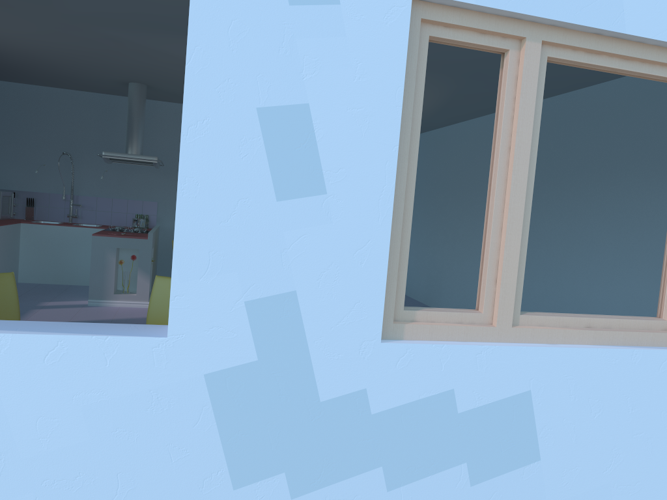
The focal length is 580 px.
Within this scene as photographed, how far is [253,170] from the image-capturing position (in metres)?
1.96

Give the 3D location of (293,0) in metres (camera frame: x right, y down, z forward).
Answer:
(-0.13, -0.84, 1.95)

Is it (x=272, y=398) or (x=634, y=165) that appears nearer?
(x=272, y=398)

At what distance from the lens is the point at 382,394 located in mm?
2147

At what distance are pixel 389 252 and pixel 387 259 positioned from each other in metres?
0.07

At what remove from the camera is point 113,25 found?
14.9 feet

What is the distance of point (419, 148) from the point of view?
884 cm

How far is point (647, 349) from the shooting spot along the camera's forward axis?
96.2 inches

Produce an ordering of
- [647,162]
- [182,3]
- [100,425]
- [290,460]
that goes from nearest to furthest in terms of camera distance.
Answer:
[100,425]
[290,460]
[182,3]
[647,162]

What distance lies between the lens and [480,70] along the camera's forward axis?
4967mm

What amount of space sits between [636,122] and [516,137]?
9.46 feet

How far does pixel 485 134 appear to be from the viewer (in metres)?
6.87

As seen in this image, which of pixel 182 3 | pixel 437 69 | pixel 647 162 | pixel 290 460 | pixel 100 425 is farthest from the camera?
pixel 437 69

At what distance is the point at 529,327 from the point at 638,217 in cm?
253

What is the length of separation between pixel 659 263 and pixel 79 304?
17.6 ft

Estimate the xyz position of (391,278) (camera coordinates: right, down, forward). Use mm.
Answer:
(217, 109, 2177)

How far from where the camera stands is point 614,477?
245cm

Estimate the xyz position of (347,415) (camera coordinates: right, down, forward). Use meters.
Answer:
(0.05, 0.61, 2.12)

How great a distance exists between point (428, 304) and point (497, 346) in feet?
19.2

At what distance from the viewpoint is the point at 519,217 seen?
2.29 metres

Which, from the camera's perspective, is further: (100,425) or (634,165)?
(634,165)

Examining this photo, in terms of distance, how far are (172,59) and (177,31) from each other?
3.22ft
